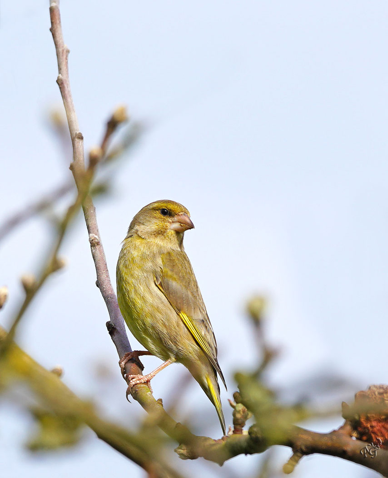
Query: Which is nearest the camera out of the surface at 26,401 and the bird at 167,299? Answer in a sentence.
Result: Measured from the camera, the closer of the surface at 26,401 and the bird at 167,299 is the surface at 26,401.
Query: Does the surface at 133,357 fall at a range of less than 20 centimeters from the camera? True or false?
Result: False.
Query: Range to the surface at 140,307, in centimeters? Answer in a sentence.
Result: From the lens, the surface at 140,307 is about 48 centimeters away.
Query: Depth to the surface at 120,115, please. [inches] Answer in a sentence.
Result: In camera coordinates, the surface at 120,115 has a depth of 10 inches.
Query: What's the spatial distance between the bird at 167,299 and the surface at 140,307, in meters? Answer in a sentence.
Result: Going straight from the bird at 167,299 to the surface at 140,307 covers 0.03 meters.
